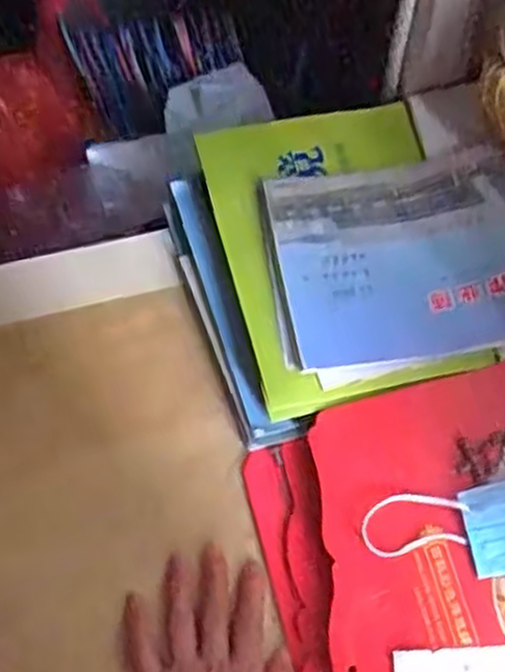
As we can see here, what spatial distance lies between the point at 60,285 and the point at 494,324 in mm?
320

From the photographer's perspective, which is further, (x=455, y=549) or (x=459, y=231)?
(x=459, y=231)

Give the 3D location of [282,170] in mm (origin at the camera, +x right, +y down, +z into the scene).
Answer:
(24, -116, 586)

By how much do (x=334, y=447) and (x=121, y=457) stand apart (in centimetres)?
17.5

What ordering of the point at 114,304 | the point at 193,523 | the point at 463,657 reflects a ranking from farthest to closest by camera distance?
the point at 114,304
the point at 193,523
the point at 463,657

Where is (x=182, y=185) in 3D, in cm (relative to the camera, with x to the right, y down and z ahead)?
(-4.8, -10.5, 60.3)

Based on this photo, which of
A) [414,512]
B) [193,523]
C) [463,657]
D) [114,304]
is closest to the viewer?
[463,657]

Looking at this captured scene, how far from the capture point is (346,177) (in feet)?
1.879

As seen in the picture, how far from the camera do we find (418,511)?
47.1 cm

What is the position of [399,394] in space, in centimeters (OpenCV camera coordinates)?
(9.7, 3.9, 50.7)

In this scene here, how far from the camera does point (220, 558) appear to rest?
20.64 inches

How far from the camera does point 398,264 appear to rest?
0.543 meters

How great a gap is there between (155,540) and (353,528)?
0.152 m

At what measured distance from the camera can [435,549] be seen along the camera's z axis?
1.509 ft

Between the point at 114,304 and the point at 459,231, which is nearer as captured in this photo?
the point at 459,231

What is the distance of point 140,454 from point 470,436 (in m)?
0.244

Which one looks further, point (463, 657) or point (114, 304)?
point (114, 304)

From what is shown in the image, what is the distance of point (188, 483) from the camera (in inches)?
22.29

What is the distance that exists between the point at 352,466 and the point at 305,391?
57 mm

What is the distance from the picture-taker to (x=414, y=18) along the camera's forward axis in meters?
0.566

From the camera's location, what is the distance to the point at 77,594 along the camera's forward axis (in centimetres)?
53.9

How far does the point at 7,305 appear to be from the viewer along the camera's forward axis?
2.033ft

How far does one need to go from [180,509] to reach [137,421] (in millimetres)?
77
